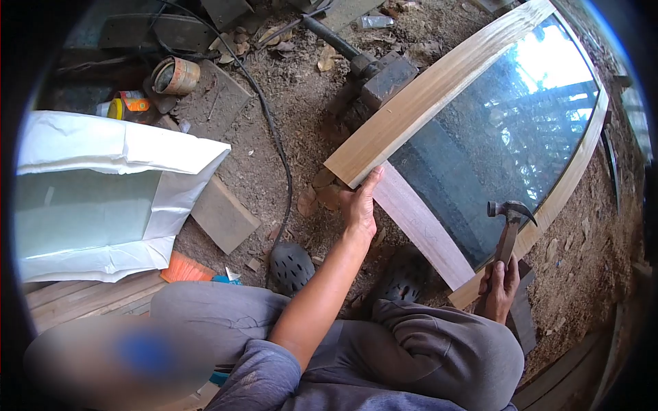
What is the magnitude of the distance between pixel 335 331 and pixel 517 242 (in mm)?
488

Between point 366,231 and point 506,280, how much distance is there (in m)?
0.282

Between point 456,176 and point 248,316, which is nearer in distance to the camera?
point 248,316

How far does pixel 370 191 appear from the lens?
1.217 feet

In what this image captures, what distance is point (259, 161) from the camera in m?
0.516

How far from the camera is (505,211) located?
25.8cm

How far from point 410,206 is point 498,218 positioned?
233 mm

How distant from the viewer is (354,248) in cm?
35.5

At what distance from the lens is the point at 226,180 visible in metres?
0.503

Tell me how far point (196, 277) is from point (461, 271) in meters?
0.804

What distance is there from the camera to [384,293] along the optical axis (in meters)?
0.500

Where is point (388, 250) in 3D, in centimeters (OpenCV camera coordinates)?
(13.3, 9.5, 52.9)

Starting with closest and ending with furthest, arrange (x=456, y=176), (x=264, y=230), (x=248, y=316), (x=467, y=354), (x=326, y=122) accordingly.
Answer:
1. (x=467, y=354)
2. (x=248, y=316)
3. (x=456, y=176)
4. (x=326, y=122)
5. (x=264, y=230)

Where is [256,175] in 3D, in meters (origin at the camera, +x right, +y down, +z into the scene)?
(-0.211, -0.100, 0.520)

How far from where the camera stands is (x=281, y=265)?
1.746 feet

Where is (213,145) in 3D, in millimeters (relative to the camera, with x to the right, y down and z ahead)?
(-262, -144, 376)

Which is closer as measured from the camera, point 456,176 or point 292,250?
point 456,176

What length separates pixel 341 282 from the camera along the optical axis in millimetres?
337

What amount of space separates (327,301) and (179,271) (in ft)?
2.014

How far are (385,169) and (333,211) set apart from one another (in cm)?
20.3

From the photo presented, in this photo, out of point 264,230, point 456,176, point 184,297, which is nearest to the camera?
point 184,297

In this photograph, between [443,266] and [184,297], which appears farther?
[443,266]

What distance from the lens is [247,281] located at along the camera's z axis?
2.070ft
